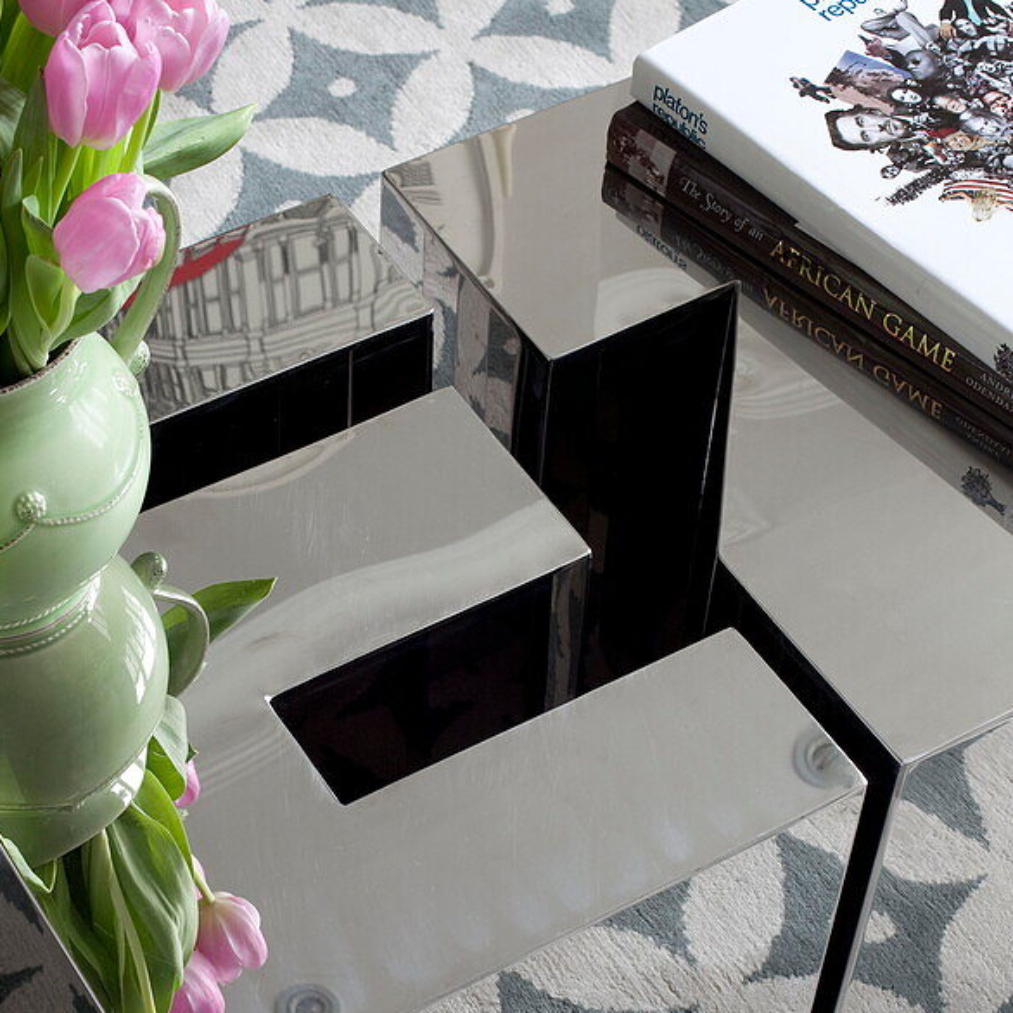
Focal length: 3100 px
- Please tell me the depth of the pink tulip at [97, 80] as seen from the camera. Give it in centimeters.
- 123.2 cm or so.
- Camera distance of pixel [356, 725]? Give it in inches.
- The depth is 63.4 in.
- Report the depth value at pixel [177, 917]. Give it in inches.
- 58.0 in, roughly.
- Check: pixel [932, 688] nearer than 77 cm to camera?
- Nope.
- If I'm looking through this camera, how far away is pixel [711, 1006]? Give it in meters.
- The camera is 1.599 m from pixel [711, 1006].
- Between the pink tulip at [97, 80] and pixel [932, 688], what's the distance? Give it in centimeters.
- About 57.7 cm, straight-line.
